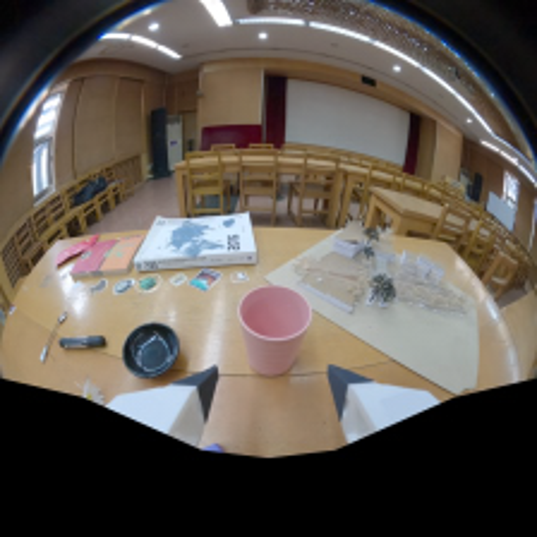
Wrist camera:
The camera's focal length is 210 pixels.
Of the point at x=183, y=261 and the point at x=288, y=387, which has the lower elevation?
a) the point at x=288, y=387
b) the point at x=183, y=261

a

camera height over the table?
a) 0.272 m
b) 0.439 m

a

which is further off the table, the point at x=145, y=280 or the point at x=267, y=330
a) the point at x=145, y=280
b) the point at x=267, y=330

b

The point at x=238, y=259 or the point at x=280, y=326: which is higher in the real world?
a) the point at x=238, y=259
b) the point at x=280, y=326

b

